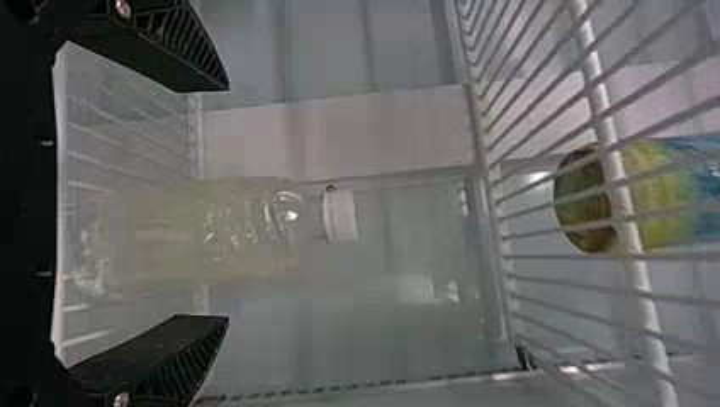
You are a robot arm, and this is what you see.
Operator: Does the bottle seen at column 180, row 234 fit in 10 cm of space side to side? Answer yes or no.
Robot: yes
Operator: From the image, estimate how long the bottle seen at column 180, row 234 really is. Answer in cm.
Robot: It measures roughly 14.8 cm.
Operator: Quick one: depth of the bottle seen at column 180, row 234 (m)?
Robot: Its depth is about 0.198 m.
